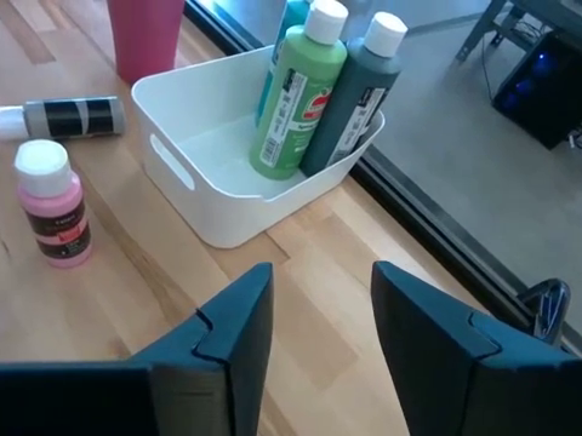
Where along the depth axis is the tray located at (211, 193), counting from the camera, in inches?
About 10.6 inches.
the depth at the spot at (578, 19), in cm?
About 205.6 centimetres.
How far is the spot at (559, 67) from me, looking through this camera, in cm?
About 206.7 centimetres.
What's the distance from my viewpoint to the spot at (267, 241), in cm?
About 34.8 centimetres.
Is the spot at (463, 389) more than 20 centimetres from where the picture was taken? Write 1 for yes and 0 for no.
0
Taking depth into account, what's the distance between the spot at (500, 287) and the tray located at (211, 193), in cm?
About 28.6 centimetres.
